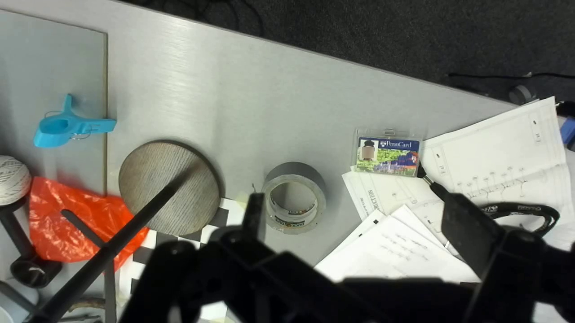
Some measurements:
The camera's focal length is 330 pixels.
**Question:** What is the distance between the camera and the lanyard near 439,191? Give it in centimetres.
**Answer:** 51.1 cm

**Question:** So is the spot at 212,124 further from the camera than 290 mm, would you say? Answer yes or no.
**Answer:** Yes

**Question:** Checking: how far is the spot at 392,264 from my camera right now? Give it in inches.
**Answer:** 22.4 in

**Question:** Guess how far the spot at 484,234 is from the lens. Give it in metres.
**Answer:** 0.126 m

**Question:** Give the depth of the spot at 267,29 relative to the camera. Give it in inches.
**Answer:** 48.5 in

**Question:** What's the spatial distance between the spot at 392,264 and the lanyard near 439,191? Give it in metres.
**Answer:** 0.154 m

